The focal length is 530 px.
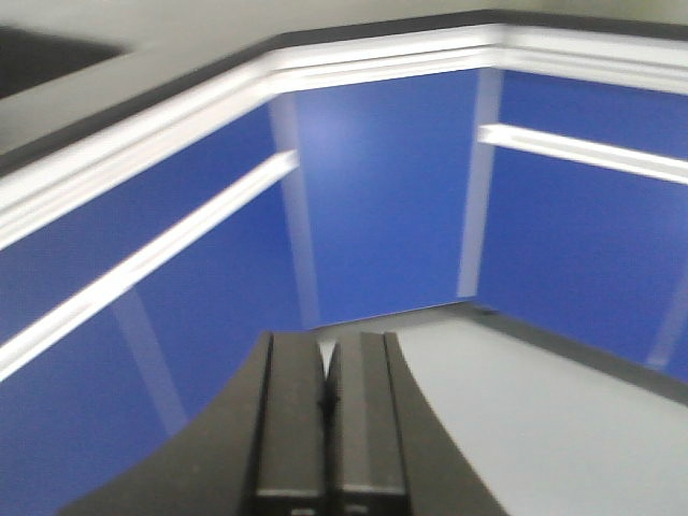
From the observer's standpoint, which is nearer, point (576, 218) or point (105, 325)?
point (105, 325)

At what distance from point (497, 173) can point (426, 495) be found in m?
0.942

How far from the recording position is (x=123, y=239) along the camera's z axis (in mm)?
690

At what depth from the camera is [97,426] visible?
0.779 m

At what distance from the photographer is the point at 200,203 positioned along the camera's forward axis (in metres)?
0.777

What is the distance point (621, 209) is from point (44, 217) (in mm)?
829

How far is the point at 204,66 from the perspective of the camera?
2.664 feet

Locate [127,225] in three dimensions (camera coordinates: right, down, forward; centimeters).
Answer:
(-26.6, -1.2, 69.4)

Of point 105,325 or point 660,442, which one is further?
point 660,442

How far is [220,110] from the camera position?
0.808 m

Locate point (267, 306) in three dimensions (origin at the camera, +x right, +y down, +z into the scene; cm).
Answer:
(-12.4, 14.0, 102.3)

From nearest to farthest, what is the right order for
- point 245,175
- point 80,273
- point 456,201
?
point 80,273 < point 245,175 < point 456,201

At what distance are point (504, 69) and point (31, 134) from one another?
2.320 ft

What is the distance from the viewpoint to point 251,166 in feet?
2.682

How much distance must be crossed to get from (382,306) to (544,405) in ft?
1.348

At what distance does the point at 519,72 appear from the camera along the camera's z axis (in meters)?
0.892

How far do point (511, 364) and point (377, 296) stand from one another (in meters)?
0.370

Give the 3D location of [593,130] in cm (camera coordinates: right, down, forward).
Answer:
(40.5, -16.0, 82.4)

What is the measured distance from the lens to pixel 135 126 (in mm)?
666

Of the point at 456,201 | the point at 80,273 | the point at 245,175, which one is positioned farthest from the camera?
the point at 456,201

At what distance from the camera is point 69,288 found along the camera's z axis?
641mm

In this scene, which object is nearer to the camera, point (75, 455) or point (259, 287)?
point (75, 455)

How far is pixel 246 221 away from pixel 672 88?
668mm
